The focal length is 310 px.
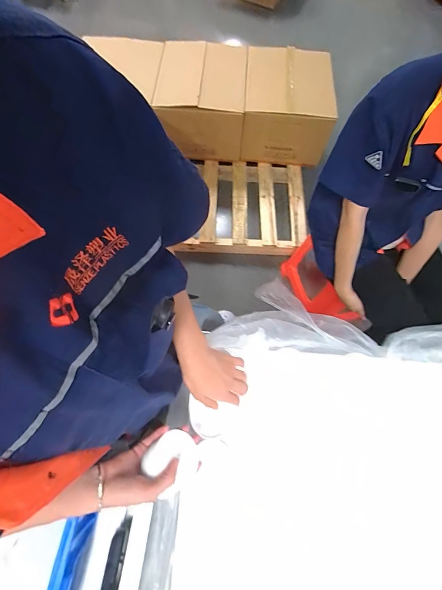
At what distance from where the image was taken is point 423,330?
0.787 meters

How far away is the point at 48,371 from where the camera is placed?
0.706 feet

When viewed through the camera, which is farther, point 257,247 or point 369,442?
point 257,247

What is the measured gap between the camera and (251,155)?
1.646 m

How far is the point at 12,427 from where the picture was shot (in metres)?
0.209

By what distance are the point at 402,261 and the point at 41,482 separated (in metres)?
0.968

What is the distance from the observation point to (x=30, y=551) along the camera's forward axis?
546mm

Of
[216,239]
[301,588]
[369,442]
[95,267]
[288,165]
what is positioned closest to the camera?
[95,267]

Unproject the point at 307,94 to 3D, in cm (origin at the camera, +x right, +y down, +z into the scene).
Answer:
(43.4, -101.3, 142.0)

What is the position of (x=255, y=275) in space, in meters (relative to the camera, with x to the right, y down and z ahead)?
(0.186, -0.120, 1.576)

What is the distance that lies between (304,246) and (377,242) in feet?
2.124

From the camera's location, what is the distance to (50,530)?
569 mm

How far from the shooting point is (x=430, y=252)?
0.845m

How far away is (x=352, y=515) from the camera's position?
25.06 inches

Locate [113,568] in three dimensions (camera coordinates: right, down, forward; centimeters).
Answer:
(-18.8, 47.3, 59.6)

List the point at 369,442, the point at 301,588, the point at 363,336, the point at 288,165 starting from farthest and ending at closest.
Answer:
1. the point at 288,165
2. the point at 363,336
3. the point at 369,442
4. the point at 301,588

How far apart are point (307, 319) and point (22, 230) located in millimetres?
673

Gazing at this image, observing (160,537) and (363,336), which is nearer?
(160,537)

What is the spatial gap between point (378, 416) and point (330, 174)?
576mm

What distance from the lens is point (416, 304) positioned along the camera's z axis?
35.25 inches

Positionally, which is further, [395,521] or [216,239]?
[216,239]

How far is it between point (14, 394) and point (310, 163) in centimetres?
176.5

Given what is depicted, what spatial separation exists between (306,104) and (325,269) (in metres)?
0.933
